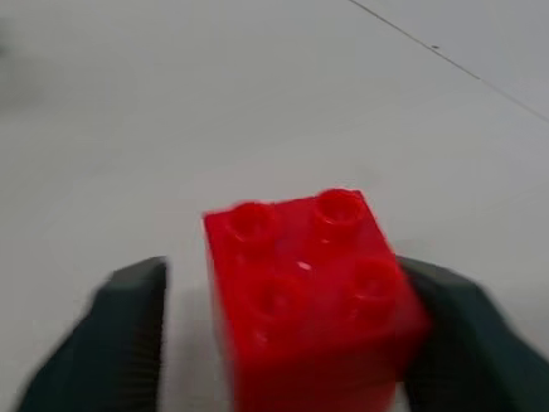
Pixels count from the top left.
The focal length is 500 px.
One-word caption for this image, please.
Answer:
Brick
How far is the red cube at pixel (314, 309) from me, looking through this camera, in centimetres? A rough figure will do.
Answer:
8
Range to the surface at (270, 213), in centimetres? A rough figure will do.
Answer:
9
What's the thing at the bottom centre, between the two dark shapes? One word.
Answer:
Block
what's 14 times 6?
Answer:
14 times 6 is 84.
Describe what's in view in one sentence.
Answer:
A red toy brick with four round studs on top sits between two dark, blurry gripper fingers over a plain pale grey surface.
